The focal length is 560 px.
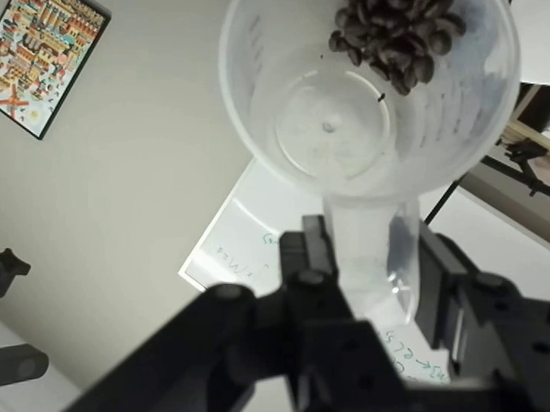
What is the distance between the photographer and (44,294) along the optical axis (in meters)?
3.08

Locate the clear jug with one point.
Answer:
(329, 125)

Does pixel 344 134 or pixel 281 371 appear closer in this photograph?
pixel 281 371

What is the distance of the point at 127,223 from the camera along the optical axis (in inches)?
112.47

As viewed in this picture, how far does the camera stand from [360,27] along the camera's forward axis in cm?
17.0

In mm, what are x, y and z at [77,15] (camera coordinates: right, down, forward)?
(-1051, -1013, 2894)

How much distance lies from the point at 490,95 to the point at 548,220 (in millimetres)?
2201

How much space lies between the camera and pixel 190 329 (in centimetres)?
10.8

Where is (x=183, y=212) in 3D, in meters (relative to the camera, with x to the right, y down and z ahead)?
(-0.452, 0.031, 2.743)

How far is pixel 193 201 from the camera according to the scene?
2.72m

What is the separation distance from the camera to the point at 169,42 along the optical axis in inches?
106.35

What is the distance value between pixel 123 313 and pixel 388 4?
2.96 metres

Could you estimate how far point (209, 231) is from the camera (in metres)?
2.71

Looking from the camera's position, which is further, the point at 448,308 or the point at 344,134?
the point at 344,134

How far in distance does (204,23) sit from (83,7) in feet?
2.40

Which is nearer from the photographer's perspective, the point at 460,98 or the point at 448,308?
the point at 448,308

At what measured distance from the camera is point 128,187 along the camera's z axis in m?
2.83

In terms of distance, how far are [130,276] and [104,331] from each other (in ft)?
1.19
